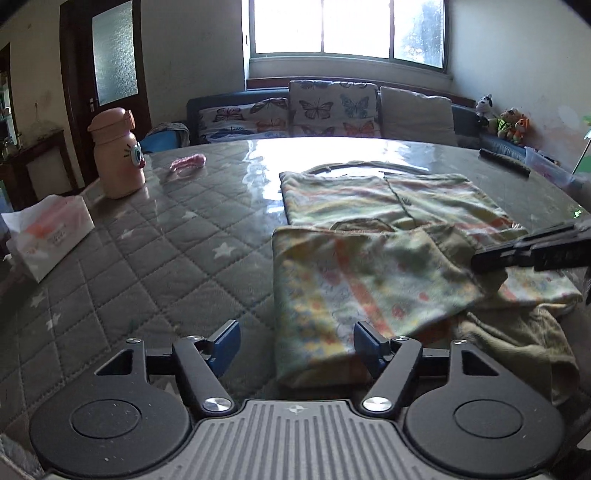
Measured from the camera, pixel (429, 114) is 161.5 cm away.
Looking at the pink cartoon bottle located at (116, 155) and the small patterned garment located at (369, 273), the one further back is the pink cartoon bottle.
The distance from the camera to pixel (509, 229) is 27.6 cm.
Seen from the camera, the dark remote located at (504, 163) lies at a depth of 56.0 cm.
